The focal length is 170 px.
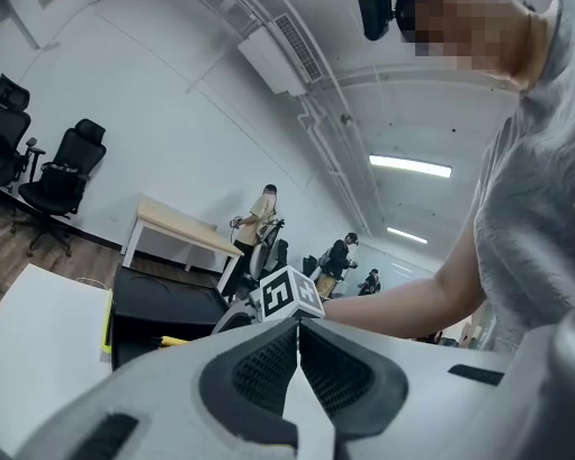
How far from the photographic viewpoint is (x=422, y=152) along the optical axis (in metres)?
2.388

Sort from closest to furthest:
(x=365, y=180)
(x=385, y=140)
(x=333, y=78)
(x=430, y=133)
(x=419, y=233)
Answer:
(x=333, y=78) < (x=430, y=133) < (x=385, y=140) < (x=365, y=180) < (x=419, y=233)

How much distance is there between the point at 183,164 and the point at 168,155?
21.3 centimetres

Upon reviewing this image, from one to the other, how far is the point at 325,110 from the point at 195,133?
1.828 metres

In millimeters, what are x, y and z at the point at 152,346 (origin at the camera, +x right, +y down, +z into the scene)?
(-223, 188, 203)

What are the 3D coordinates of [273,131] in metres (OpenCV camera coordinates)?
(-0.227, -1.586, 2.518)

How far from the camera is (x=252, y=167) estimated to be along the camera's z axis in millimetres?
2484

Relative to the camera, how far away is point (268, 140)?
8.233 ft

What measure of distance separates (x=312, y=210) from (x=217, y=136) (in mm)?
2500

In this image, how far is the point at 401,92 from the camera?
1675 millimetres

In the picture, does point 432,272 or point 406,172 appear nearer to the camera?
point 406,172

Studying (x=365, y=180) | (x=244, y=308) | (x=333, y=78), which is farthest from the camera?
(x=365, y=180)

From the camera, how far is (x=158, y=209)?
1349 mm

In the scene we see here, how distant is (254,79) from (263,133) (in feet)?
2.659

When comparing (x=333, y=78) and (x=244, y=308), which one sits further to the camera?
(x=333, y=78)

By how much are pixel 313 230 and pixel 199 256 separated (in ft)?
8.592

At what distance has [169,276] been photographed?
6.189ft

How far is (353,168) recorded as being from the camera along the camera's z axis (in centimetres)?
376.3

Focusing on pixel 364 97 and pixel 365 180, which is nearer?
pixel 364 97

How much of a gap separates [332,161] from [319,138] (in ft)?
2.007

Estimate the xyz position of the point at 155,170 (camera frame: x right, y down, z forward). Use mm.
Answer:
(-1474, -671, 1603)

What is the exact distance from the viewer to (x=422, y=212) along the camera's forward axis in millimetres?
4039

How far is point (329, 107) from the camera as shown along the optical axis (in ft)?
7.471
